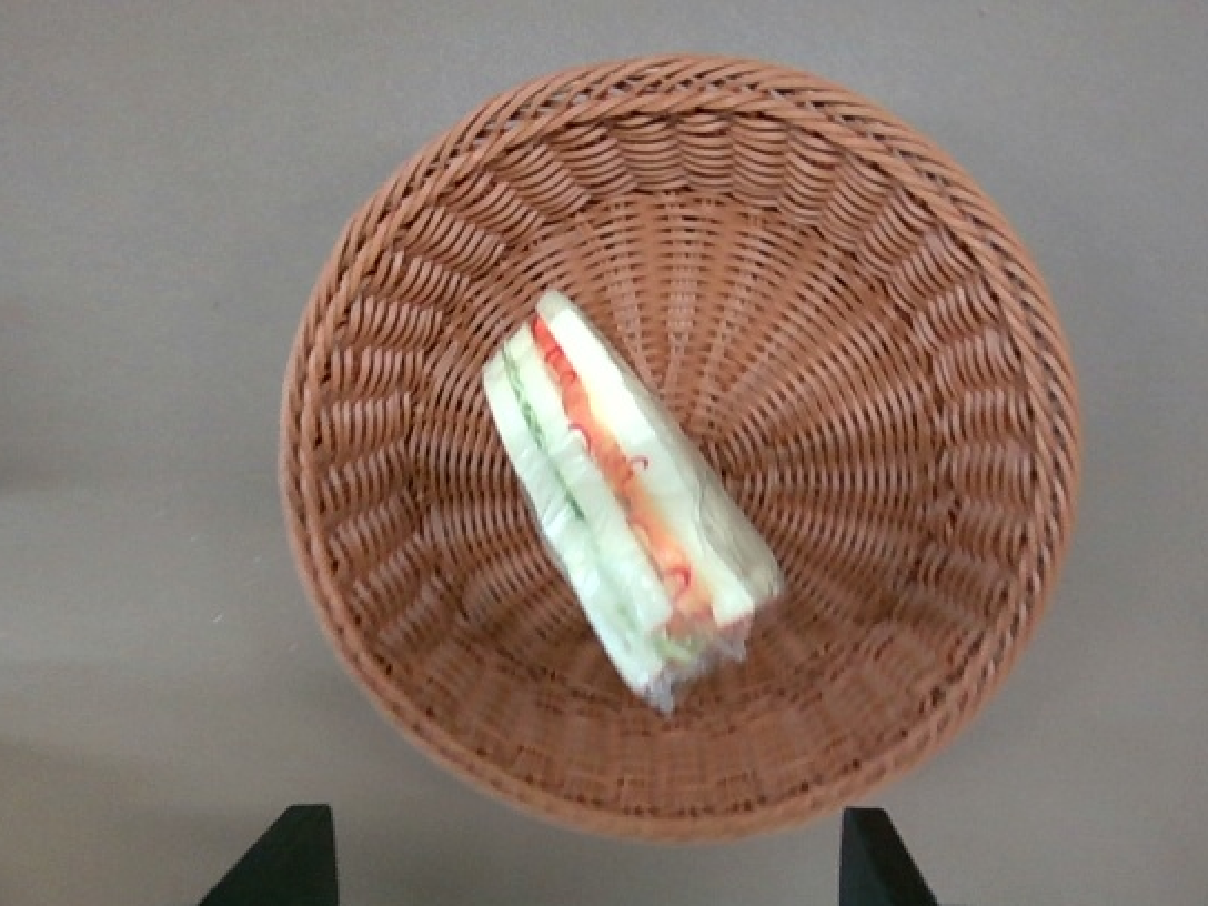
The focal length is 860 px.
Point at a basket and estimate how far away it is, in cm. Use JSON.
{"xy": [920, 334], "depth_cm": 33.9}
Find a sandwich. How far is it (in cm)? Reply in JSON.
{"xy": [620, 511], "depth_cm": 27.5}
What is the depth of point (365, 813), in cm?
42.2
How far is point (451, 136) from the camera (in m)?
0.285
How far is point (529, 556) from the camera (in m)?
0.369
